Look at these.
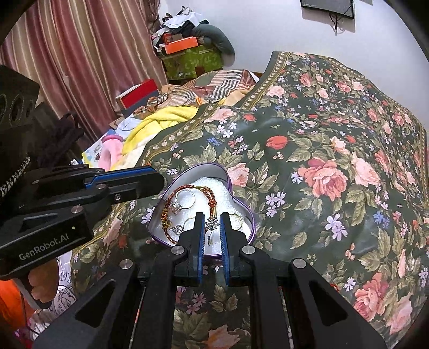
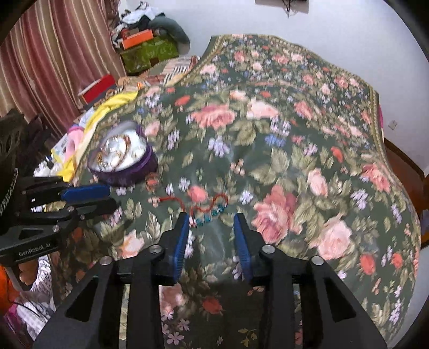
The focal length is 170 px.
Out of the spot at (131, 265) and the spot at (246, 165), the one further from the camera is the spot at (246, 165).
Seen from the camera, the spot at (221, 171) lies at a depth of 19.0 cm.
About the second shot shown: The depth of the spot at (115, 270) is 6.2 cm.
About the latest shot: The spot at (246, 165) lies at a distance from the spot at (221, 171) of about 3.1 cm.
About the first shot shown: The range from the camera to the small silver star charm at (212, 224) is 15.1 cm.
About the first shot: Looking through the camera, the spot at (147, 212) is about 19.5 cm away.
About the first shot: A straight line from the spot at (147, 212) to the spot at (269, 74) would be 55.4 cm long.
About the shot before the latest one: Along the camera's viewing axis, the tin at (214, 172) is 18.1 cm out.
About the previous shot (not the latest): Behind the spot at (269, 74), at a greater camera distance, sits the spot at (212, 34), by 60.3 cm.
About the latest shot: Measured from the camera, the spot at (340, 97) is 39.0 cm away.
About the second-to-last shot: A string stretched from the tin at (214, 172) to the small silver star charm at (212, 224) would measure 5.8 cm.
